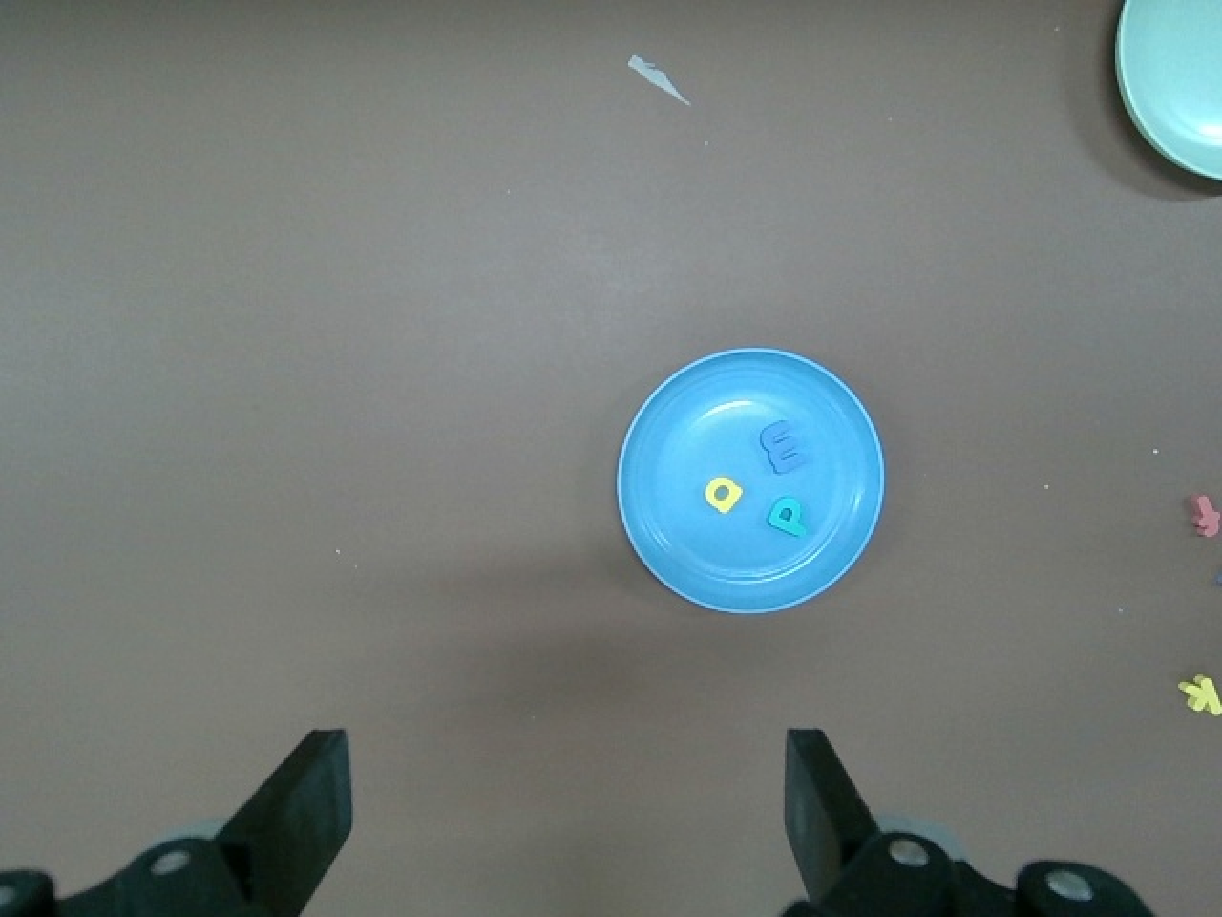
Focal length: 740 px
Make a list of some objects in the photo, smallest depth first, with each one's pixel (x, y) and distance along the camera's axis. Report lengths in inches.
- yellow letter: [722, 493]; 22.2 in
- blue plate: [751, 480]; 22.2 in

